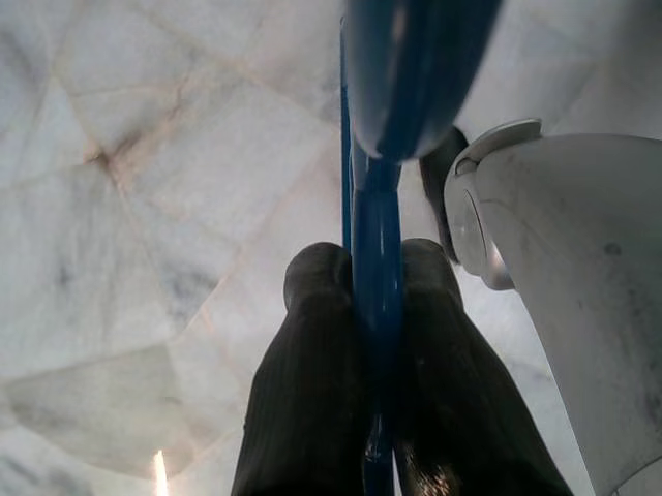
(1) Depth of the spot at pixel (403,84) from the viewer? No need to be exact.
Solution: I'd say 3 in.
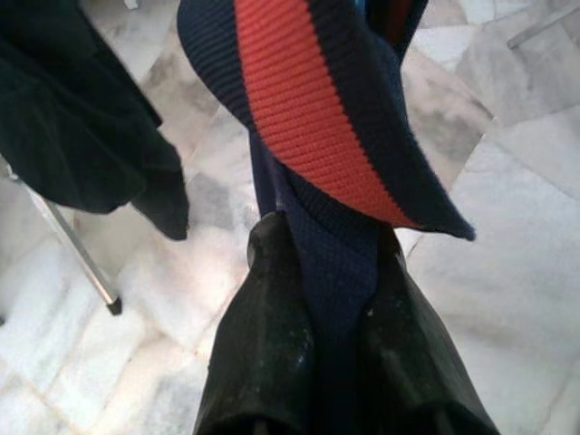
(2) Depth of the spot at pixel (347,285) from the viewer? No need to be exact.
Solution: I'd say 2 in.
